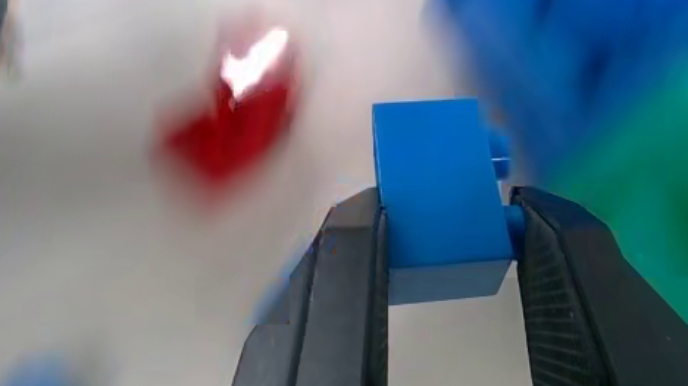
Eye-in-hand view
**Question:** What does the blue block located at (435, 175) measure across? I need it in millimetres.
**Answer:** 19 millimeters

